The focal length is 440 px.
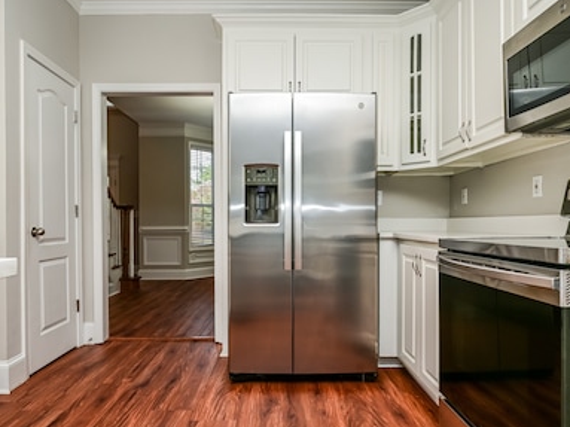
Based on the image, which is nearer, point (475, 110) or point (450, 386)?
point (450, 386)

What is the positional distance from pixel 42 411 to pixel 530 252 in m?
2.34

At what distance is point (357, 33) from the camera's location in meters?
3.03

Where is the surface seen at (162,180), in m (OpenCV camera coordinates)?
(-1.99, -0.53, 7.04)

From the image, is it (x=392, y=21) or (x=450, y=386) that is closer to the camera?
(x=450, y=386)

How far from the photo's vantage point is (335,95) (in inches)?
106

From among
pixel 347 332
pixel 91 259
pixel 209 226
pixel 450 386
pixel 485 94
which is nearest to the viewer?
pixel 450 386

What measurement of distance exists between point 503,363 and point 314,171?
1.54m

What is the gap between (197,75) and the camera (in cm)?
345

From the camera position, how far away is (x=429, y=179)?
11.0ft

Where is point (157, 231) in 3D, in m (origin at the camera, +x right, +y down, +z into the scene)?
(-2.07, 0.29, 6.94)

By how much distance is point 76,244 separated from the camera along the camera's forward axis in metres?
3.28

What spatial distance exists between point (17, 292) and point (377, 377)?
226 cm

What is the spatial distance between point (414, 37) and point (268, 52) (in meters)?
0.97

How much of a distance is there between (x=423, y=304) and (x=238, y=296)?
1.07 meters

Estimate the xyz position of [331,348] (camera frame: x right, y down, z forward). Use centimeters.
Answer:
(28, 83, 263)

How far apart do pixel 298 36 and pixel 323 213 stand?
1256 millimetres

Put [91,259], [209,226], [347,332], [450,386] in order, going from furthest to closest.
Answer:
1. [209,226]
2. [91,259]
3. [347,332]
4. [450,386]

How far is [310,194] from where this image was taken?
2.65m

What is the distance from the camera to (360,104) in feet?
8.85

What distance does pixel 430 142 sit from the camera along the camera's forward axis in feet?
9.44

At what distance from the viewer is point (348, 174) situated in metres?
2.68
